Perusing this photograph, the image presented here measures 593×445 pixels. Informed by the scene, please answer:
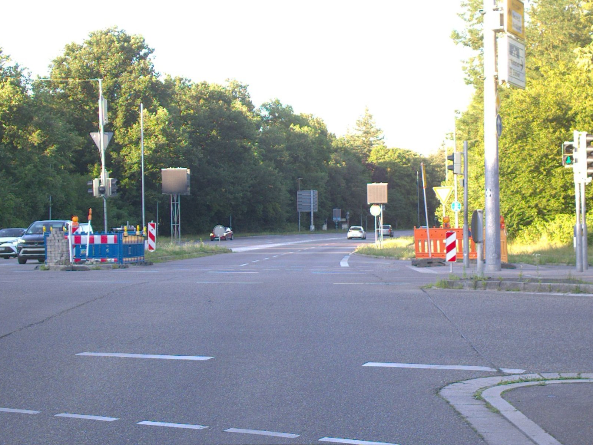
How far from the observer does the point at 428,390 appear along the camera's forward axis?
10443 mm

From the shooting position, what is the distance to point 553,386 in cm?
1070

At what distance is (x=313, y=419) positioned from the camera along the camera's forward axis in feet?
30.1

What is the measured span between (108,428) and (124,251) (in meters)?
33.8

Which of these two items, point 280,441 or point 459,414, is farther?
point 459,414

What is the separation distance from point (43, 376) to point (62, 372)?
1.01 ft

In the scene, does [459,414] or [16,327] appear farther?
[16,327]

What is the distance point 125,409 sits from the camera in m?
9.56

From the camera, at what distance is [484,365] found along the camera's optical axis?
1194cm

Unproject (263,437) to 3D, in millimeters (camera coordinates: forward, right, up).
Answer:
(8404, -216, -1409)

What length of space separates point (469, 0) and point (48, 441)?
74.3 m

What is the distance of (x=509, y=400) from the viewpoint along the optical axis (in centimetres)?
995

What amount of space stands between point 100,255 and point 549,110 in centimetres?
2612

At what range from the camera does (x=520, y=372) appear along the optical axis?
11518 millimetres

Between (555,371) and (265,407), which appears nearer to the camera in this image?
(265,407)

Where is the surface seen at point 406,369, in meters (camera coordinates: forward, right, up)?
(11.76, 1.02, -1.35)

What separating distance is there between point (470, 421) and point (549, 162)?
175 feet

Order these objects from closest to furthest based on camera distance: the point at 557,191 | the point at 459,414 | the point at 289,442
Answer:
the point at 289,442
the point at 459,414
the point at 557,191

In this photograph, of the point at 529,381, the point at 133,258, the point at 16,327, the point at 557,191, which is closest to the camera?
the point at 529,381

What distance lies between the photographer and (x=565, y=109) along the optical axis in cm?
5872

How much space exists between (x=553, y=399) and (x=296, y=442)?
275 centimetres

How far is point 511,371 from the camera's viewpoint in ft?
37.8

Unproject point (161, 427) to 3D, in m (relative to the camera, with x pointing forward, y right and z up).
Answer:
(8.82, -0.94, -1.41)
